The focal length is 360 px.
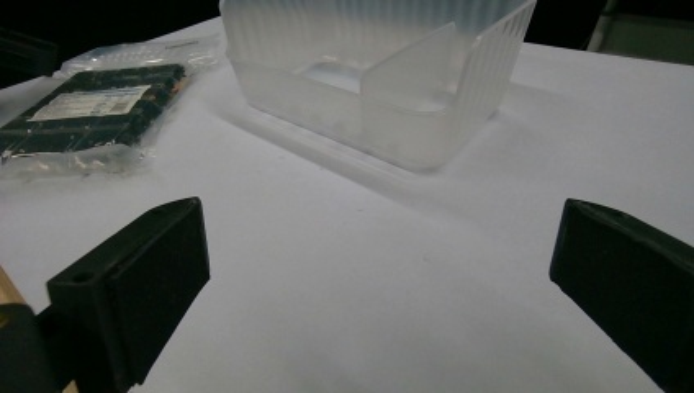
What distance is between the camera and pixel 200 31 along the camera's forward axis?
21.38 inches

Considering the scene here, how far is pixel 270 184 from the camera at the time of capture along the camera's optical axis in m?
0.254

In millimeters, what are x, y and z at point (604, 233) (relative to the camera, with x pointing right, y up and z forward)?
(56, -8, 77)

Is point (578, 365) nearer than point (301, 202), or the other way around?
point (578, 365)

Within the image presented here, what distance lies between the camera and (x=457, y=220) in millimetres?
216

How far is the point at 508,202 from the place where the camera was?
0.736 ft

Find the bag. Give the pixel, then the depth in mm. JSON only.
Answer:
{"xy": [90, 105], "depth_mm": 333}

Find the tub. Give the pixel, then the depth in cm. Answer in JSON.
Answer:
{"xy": [377, 74], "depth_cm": 24.4}

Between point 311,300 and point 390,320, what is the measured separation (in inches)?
1.61

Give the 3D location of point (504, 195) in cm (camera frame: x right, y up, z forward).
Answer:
(10.2, 0.0, 22.9)

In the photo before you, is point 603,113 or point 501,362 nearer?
point 501,362

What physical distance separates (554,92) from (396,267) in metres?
0.248

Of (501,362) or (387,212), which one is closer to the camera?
(501,362)

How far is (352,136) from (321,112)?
0.031 metres

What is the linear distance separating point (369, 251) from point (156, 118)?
0.255 metres

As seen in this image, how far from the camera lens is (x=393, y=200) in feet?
0.763

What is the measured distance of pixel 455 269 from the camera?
19.0 cm

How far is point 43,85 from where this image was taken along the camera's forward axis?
0.418 metres

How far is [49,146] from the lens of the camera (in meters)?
0.283
